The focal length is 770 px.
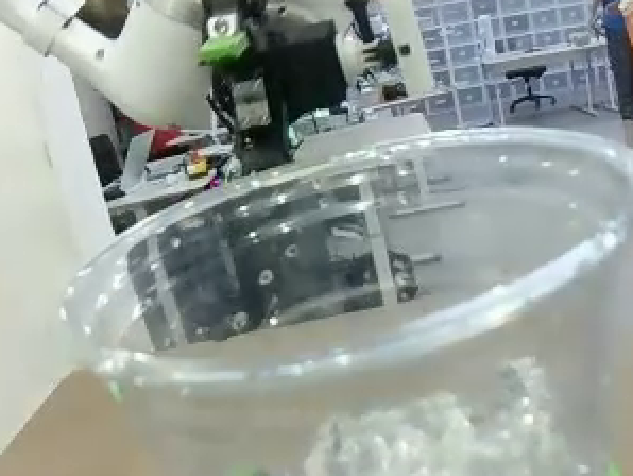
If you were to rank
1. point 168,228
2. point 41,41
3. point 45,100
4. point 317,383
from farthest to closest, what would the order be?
point 45,100, point 41,41, point 168,228, point 317,383

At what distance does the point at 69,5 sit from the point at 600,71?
18.155 ft

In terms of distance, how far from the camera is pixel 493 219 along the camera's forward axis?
0.150m

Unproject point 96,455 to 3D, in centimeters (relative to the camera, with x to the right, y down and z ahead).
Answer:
(-18.9, 18.5, 62.8)

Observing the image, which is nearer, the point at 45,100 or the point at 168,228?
the point at 168,228

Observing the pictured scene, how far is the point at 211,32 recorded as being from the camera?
1.450ft

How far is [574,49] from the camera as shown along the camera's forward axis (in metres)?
5.503

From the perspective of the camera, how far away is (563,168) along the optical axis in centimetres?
13.7

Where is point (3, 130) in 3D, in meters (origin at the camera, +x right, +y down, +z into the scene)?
(-0.751, -0.258, 1.745)

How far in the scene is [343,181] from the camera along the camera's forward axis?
161 mm

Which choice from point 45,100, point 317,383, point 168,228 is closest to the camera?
point 317,383

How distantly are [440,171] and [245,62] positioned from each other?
343 millimetres

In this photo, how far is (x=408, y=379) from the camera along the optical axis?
83 mm

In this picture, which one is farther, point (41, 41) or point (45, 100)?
point (45, 100)

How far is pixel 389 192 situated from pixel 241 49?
0.307 m

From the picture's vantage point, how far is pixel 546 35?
215.18 inches

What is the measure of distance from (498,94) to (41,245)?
4400mm

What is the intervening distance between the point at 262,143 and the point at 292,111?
37 mm

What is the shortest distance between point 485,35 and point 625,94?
1.170m

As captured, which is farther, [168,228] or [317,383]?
[168,228]

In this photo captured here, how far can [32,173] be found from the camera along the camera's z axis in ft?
5.828

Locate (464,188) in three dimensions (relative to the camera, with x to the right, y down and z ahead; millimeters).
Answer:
(29, -10, 153)

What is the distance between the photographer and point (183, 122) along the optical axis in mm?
689
